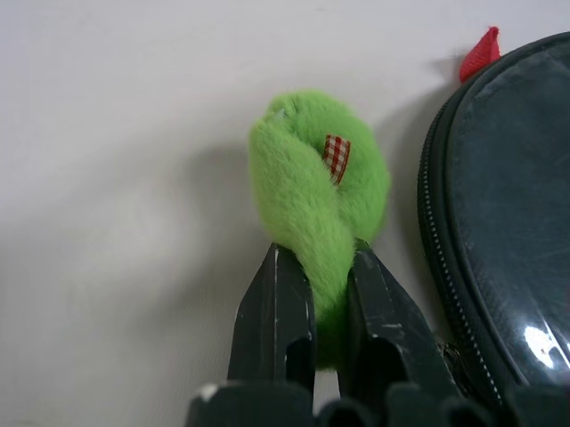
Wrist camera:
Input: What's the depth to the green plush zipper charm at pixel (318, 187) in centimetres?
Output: 8.0cm.
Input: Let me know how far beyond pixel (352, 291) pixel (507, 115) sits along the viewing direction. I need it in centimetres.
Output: 5.9cm.
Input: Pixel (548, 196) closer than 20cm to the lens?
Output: Yes.
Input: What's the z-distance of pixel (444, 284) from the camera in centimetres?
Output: 9.7cm.
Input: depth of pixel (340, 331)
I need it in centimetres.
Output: 7.0cm.
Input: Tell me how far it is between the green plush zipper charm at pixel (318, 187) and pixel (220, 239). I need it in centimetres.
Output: 4.0cm.
